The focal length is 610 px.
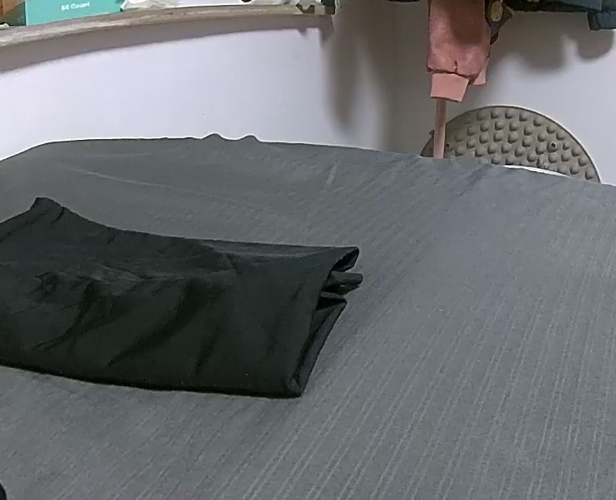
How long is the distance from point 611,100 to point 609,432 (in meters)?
1.399

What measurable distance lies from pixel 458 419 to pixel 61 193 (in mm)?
379

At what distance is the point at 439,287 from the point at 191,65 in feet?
2.565

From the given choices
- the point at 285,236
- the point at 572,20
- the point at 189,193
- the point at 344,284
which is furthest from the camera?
the point at 572,20

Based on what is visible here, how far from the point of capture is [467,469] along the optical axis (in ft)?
0.532

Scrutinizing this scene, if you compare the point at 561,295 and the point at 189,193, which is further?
the point at 189,193

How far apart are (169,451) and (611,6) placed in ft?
4.500

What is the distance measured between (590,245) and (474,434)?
7.18 inches

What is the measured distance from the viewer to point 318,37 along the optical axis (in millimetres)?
1242

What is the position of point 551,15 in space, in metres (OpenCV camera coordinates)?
(0.558, -0.600, 1.338)

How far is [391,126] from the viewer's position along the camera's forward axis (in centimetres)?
159.2

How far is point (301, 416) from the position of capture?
0.190m

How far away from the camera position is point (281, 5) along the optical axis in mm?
1071

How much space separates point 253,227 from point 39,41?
519 millimetres

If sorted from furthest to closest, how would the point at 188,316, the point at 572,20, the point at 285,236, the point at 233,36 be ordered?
the point at 572,20 → the point at 233,36 → the point at 285,236 → the point at 188,316

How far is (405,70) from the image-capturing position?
1.513 m

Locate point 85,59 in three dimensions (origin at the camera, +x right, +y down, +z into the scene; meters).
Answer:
(-0.296, -0.266, 0.758)

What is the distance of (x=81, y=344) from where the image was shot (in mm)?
230

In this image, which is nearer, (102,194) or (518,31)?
(102,194)

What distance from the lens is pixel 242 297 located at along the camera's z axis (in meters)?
0.232

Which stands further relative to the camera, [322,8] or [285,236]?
[322,8]

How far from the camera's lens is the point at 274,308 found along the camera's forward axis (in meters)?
0.225

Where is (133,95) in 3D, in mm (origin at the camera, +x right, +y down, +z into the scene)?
(-252, -231, 846)
